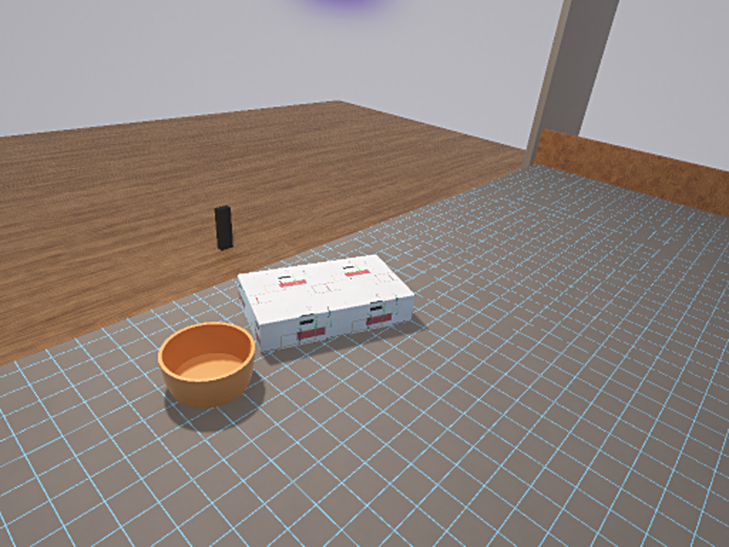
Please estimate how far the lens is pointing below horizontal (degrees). 30
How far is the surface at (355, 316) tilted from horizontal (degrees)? 90
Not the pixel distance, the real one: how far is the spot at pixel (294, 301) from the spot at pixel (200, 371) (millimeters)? 149
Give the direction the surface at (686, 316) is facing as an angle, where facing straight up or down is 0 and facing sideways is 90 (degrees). 0
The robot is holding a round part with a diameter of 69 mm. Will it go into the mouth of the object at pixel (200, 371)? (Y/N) Y
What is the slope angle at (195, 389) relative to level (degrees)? 86
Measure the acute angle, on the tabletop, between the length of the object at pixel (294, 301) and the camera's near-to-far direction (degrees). 62
